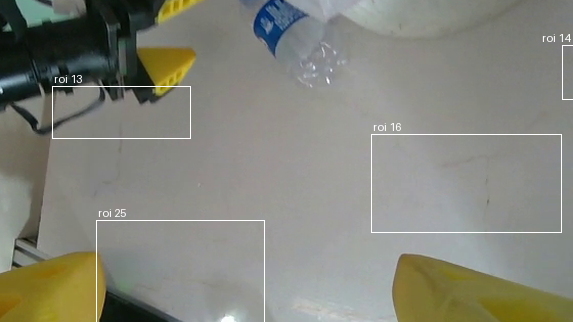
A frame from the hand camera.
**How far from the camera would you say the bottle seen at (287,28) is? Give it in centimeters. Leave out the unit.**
36.4

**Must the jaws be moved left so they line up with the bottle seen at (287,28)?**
no

